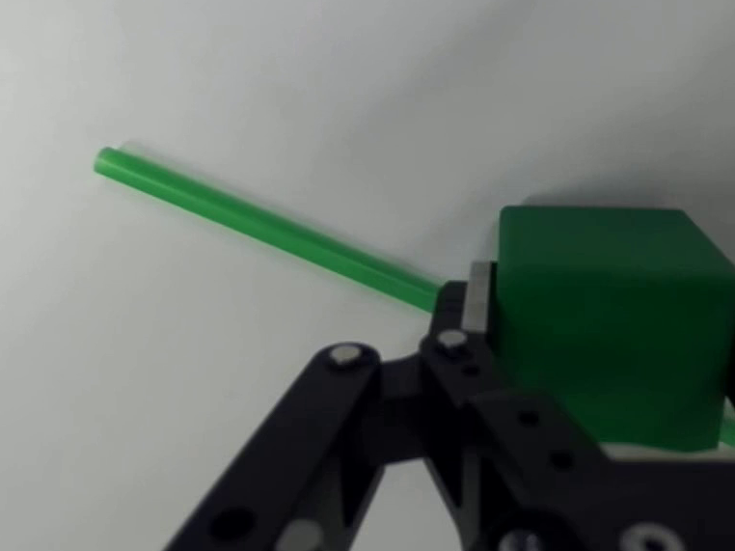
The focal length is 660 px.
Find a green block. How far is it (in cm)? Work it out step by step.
Pixel: (619, 285)
Edges: (499, 318), (733, 334)
Apparent span = √((733 − 499)² + (334 − 318)²) = 235 px
Physical span ≈ 5.2 cm
Distance = focal length × physical span / apparent span = 660 × 5.2 / 235 = 14.6 cm
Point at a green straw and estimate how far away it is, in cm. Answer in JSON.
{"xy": [135, 172], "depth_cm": 18.3}
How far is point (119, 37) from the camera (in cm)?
17.3
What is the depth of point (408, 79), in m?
0.172
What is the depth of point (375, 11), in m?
0.167
